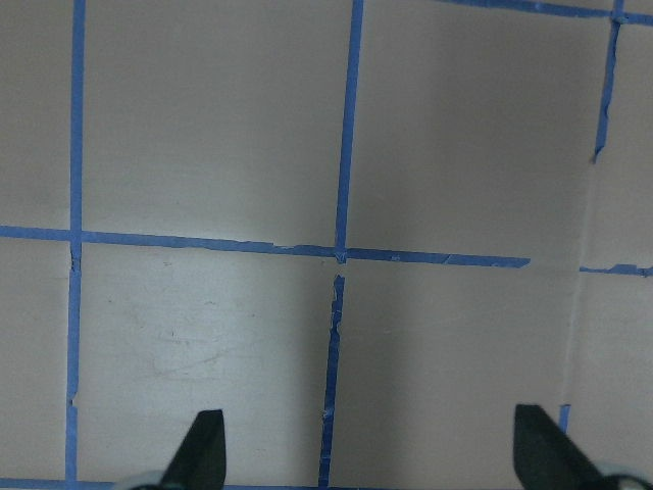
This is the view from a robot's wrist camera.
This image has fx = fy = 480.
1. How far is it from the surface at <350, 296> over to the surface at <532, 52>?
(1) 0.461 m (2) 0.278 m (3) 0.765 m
(2) 0.278 m
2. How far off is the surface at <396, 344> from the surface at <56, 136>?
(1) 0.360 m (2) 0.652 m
(1) 0.360 m
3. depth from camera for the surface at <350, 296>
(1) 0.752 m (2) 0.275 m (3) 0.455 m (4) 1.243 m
(3) 0.455 m
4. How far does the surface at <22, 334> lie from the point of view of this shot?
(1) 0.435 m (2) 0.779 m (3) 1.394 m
(1) 0.435 m
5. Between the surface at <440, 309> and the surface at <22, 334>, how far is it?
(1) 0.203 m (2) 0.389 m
(2) 0.389 m
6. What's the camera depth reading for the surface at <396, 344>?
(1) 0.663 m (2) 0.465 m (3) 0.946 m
(2) 0.465 m
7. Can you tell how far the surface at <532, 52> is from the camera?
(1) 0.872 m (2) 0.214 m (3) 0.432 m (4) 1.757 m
(3) 0.432 m
